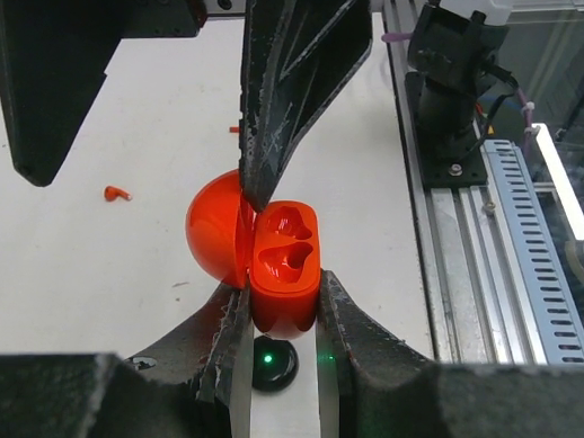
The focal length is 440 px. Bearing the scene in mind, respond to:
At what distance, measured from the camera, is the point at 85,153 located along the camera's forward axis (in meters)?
0.554

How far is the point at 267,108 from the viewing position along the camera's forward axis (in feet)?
0.394

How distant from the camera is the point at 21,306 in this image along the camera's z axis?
1.405 ft

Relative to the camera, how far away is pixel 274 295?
11.9 cm

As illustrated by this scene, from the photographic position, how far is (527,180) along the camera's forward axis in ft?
1.585

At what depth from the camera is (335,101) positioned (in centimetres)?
57.9

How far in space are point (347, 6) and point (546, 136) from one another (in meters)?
0.473

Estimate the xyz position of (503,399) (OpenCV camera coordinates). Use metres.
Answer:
(0.015, 0.013, 0.032)

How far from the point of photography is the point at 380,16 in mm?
696

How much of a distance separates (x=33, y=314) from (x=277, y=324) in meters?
0.393

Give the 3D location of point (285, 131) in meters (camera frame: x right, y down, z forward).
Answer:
(-0.002, -0.027, 0.135)

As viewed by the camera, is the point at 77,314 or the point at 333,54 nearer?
the point at 333,54

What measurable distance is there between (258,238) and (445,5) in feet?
1.248

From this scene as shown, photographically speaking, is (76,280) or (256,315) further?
(76,280)

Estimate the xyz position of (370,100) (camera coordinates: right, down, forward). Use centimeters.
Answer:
(10.1, -15.3, 57.7)

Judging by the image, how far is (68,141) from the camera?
16.6 cm

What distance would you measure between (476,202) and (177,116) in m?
0.384

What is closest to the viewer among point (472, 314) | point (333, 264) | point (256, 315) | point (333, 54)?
point (256, 315)

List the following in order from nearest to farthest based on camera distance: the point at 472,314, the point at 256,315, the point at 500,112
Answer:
the point at 256,315
the point at 472,314
the point at 500,112

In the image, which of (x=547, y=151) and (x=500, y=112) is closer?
(x=547, y=151)

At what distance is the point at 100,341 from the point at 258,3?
0.372 m

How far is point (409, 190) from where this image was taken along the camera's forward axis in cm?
49.2

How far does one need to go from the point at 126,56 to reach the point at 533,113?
23.45 inches
